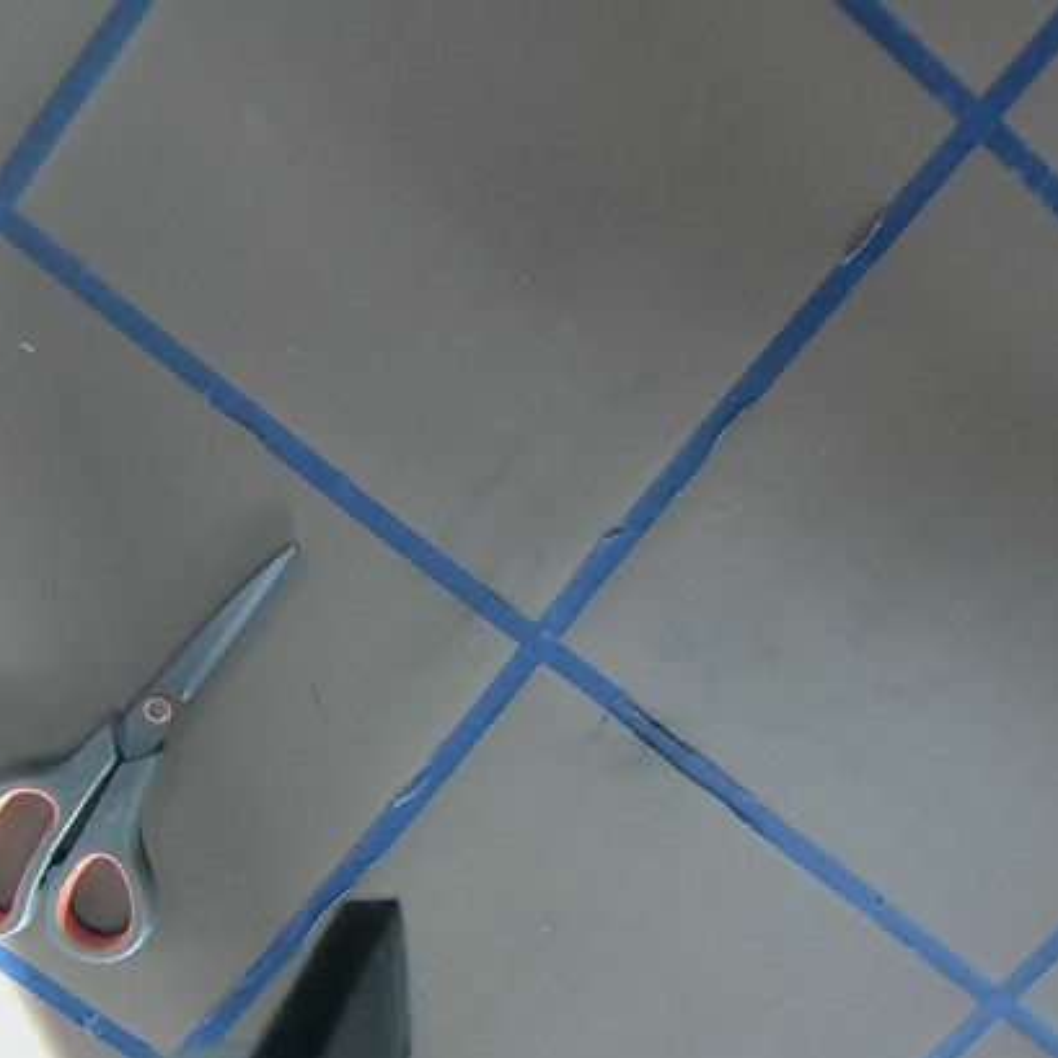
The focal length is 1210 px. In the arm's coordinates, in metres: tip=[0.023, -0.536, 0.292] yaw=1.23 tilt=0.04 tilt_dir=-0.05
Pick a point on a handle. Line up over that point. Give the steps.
Handle: at (24, 816)
Spot straight below the gripper: (721, 533)
Offset right in the picture ≈ -0.266 m
Offset up in the picture ≈ -0.102 m
Picture right, in the arm's axes = (cos(yaw), sin(yaw)) = (cos(1.23), sin(1.23)) = (0.334, 0.942)
Picture up, in the arm's axes = (-sin(yaw), cos(yaw)) = (-0.942, 0.334)
Move = offset right * picture right + offset up * picture up = -0.266 * (0.334, 0.942) + (-0.102) * (-0.942, 0.334) = (0.007, -0.285) m
New position = tip + move = (0.023, -0.536) + (0.007, -0.285) = (0.030, -0.821) m
Length of the move = sqrt(0.007^2 + (-0.285)^2) = 0.285 m
Lined up before the move (within 0.02 m)? 0.285 >= 0.02, so no
